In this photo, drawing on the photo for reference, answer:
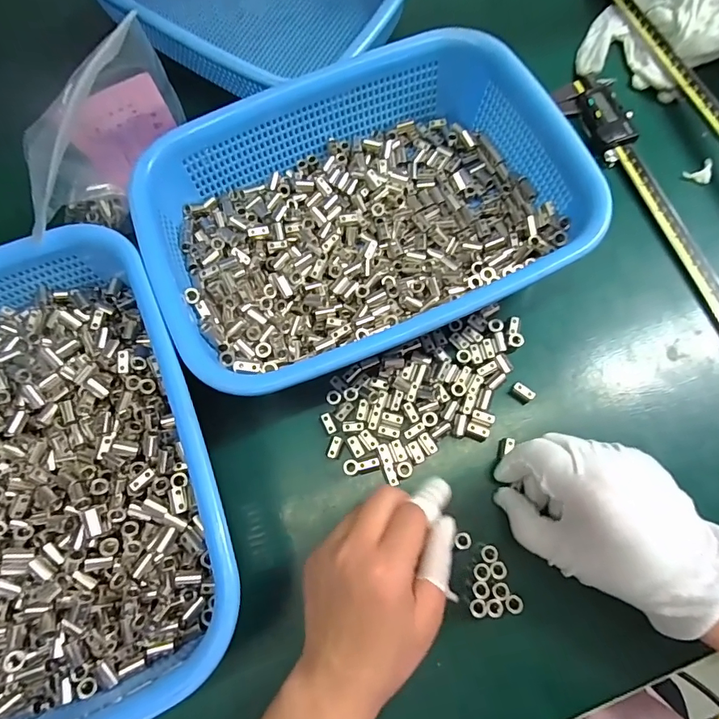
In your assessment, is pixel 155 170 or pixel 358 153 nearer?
pixel 155 170

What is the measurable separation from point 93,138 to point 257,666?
1.186 ft

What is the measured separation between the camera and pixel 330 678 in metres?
0.23

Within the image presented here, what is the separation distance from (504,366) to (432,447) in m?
0.08

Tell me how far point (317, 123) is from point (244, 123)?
0.186 ft

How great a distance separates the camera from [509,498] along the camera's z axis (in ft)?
0.93

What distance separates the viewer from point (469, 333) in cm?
32.8

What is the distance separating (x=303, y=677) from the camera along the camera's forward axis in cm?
23.7

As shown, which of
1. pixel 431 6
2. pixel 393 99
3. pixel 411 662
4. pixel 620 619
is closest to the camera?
pixel 411 662

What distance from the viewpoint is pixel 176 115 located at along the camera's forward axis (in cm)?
32.0

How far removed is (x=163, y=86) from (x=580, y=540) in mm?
376

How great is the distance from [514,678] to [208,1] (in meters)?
0.59

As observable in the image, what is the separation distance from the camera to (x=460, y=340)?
32.7 centimetres

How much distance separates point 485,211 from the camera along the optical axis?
1.161ft

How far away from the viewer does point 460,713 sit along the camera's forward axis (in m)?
0.27

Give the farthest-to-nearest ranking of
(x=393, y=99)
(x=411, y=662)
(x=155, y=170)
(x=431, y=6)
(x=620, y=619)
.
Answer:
(x=431, y=6), (x=393, y=99), (x=155, y=170), (x=620, y=619), (x=411, y=662)

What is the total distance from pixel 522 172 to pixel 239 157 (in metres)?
0.22

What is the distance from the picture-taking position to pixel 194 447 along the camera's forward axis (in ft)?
0.81

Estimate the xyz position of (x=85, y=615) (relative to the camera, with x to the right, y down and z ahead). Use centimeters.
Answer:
(-15.2, 14.2, 25.1)

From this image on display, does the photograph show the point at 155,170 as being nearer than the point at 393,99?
Yes

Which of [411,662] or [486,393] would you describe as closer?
[411,662]

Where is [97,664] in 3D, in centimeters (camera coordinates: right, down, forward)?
(-14.6, 17.0, 25.2)

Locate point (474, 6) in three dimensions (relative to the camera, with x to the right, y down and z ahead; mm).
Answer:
(130, -398, 508)
